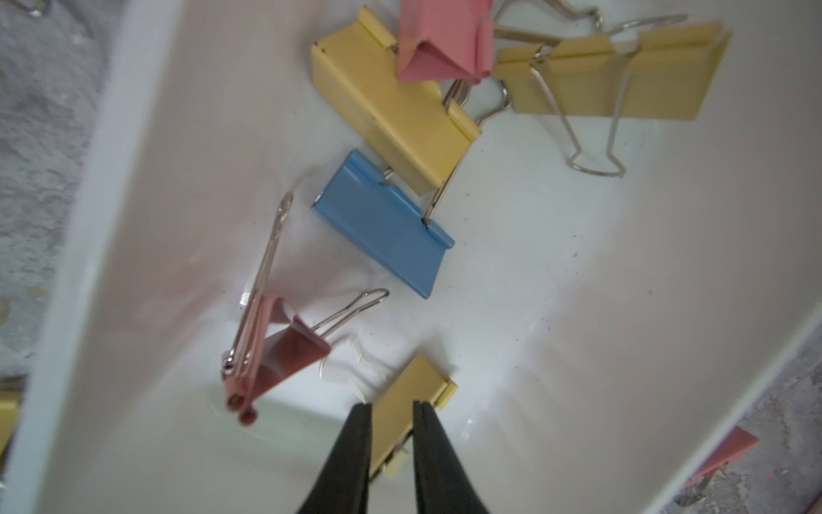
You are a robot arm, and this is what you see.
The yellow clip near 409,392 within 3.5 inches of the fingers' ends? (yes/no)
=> Yes.
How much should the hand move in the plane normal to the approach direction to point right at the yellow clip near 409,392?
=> 0.2 inches right and 0.9 inches down.
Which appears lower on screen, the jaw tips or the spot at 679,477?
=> The spot at 679,477.
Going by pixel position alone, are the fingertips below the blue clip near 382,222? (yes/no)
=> Yes.
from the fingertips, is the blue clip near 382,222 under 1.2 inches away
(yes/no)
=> No.
